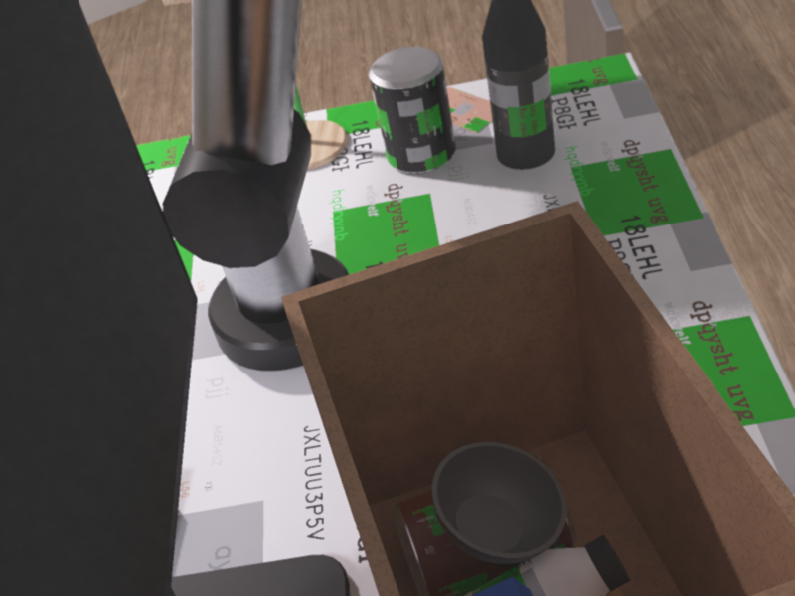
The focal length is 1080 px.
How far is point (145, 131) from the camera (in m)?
2.579
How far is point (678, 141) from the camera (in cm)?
221.2
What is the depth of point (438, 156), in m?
1.100
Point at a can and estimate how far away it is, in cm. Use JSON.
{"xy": [413, 109], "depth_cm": 105.5}
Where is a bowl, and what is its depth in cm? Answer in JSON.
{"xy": [498, 503], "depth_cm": 67.9}
